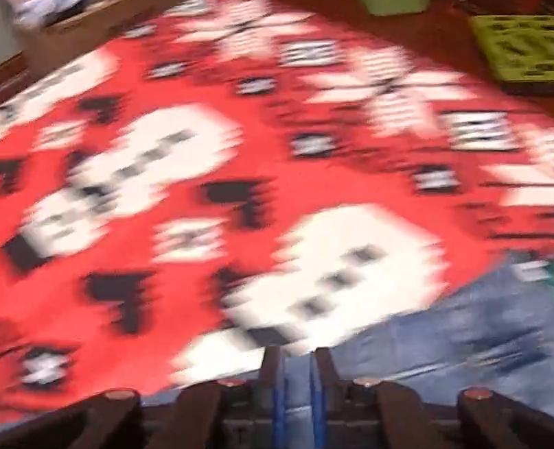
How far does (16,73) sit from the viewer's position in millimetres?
1320

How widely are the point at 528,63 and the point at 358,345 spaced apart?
3.852 ft

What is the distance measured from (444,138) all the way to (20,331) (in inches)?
9.44

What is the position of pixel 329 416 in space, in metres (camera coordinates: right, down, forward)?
(0.010, 0.037, 0.093)

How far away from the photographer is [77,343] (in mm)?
202

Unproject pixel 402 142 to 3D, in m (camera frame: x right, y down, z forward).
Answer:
(0.068, -0.045, 0.271)

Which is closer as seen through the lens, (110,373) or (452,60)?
(110,373)

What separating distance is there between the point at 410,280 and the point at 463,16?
141.8cm

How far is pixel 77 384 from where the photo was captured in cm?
18.9

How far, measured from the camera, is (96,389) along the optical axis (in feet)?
0.616

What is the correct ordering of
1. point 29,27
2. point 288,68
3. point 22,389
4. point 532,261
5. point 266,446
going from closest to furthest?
1. point 266,446
2. point 22,389
3. point 532,261
4. point 288,68
5. point 29,27

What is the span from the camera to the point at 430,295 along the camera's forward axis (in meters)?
0.207

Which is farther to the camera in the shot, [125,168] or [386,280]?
[125,168]

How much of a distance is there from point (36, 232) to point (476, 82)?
0.279 meters

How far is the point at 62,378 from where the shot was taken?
0.628 ft

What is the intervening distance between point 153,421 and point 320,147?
0.680 feet

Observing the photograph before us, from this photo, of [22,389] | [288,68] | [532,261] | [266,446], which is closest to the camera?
[266,446]

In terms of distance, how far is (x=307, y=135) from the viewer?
27.8cm

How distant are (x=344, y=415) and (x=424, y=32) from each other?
141.2cm

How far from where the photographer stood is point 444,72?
1.026 feet

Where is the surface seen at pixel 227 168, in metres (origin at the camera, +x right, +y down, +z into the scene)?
(-0.026, -0.029, 0.265)

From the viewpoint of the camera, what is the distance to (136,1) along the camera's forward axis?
1224mm

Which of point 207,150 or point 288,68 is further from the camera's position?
point 288,68
